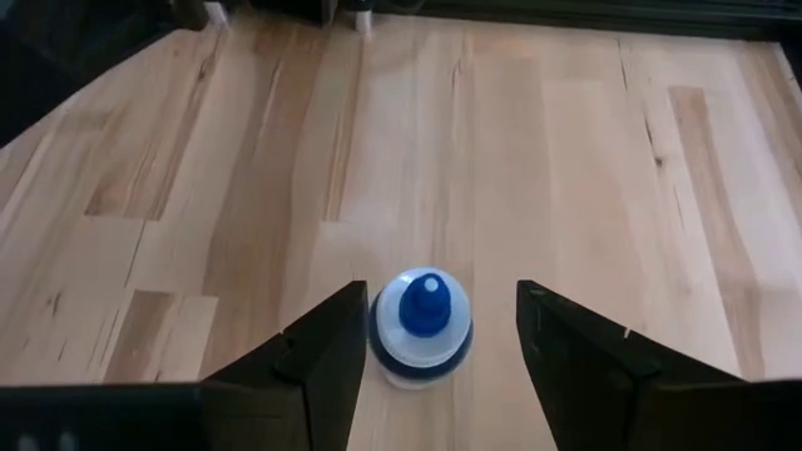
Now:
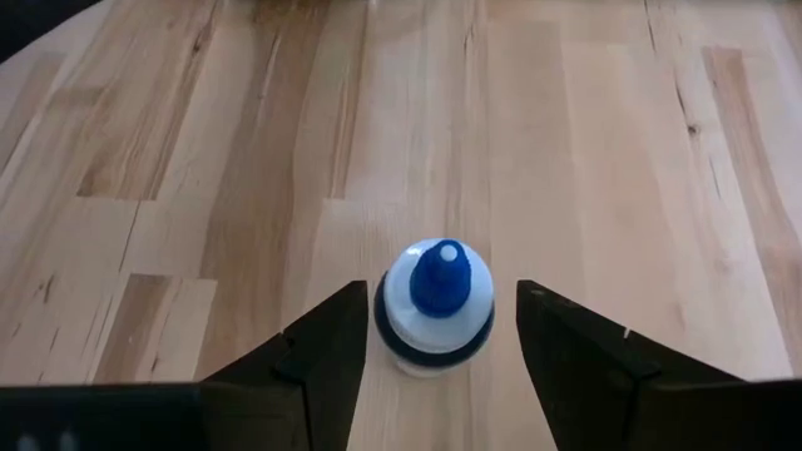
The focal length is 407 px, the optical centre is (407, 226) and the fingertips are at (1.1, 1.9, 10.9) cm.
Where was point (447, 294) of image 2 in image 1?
[431, 317]
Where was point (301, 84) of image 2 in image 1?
[300, 112]
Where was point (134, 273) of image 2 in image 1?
[139, 289]
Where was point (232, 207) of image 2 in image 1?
[233, 227]
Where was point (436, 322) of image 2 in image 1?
[421, 341]
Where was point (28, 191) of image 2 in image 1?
[38, 208]
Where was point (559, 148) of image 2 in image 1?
[538, 178]
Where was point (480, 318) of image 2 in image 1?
[460, 337]
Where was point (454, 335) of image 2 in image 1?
[437, 351]
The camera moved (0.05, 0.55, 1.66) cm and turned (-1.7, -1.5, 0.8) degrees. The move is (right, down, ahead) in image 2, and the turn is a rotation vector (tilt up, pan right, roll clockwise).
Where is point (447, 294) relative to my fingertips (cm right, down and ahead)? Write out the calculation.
Same point in image 1: (431, 317)
Lens distortion: small
Without the rotation = (431, 317) rotated by (1.7, 1.5, -0.8) degrees = (443, 304)
Shift in y = 304 - 294 = 10 px
Pixels from centre = 304 - 226 = 78 px
Depth = (focal length * move down - pixels from centre * move ahead) / shift = (407 * 0.55 - 78 * 1.66) / 10 = (223.85 - 129.48) / 10 = 94.37 / 10 = 9.4 cm
Right of the camera = (x - centre x) * depth / focal length = (447 - 407) * 9.4 / 407 = 0.9 cm
Down from the camera = (y - centre y) * depth / focal length = (294 - 226) * 9.4 / 407 = 1.6 cm
From the fingertips = (right, down, depth) - fingertips = (0.9, 1.6, 9.4) - (1.1, 1.9, 10.9) = (-0.2, -0.3, -1.5) cm
Between the fingers? yes
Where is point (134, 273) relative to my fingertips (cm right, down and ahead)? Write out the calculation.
Same point in image 1: (139, 289)
Lens distortion: small
Without the rotation = (139, 289) rotated by (1.7, 1.5, -0.8) degrees = (156, 279)
Shift in x = 156 - 134 = 22 px
Pixels from centre = 156 - 407 = -251 px
Depth = (focal length * move right - pixels from centre * move ahead) / shift = (407 * 0.05 - (-251) * 1.66) / 22 = (20.35 - (-416.66)) / 22 = 437.01 / 22 = 19.9 cm
Right of the camera ≈ -13.5 cm
Down from the camera ≈ 2.3 cm
From the fingertips = (right, down, depth) - fingertips = (-13.5, 2.3, 19.9) - (1.1, 1.9, 10.9) = (-14.6, 0.4, 9.0) cm
Between the fingers? no
